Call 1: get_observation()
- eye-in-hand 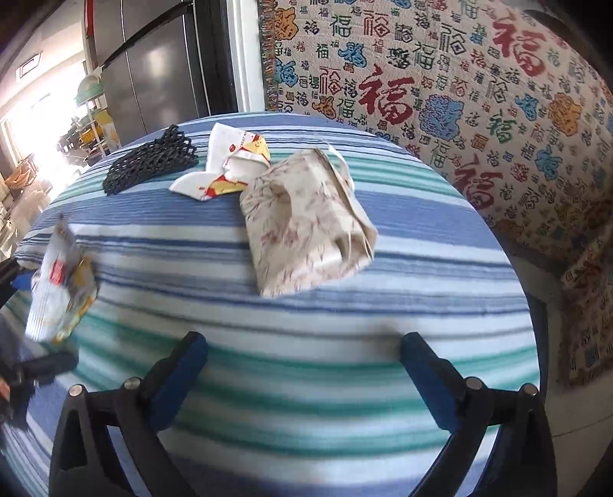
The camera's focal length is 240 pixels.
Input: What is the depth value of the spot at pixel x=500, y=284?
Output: About 14.7 cm.
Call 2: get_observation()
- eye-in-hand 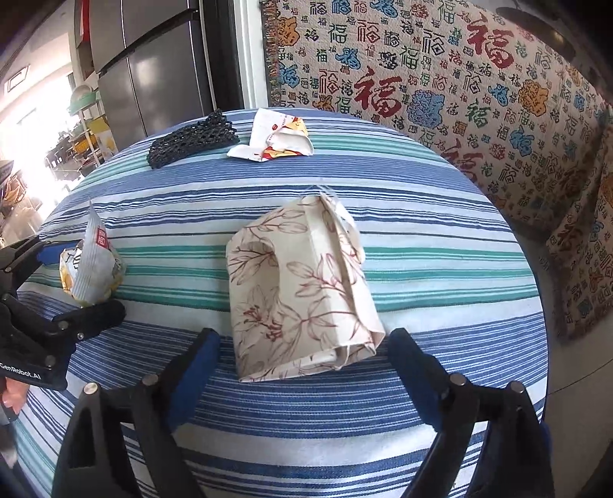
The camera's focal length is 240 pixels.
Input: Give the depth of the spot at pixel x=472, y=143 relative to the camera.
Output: Approximately 43.1 cm.
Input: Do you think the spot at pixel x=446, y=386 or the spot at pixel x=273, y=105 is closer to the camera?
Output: The spot at pixel x=446, y=386 is the nearer one.
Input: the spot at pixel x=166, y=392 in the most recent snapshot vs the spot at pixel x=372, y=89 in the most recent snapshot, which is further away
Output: That would be the spot at pixel x=372, y=89 in the most recent snapshot.
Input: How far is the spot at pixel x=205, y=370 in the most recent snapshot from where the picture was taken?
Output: The spot at pixel x=205, y=370 in the most recent snapshot sits about 9.5 cm away.
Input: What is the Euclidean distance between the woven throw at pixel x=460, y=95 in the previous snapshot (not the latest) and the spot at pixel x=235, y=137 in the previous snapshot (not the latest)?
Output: Roughly 43.0 cm in a straight line.
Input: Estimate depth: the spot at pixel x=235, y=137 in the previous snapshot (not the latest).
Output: Around 19.9 cm.
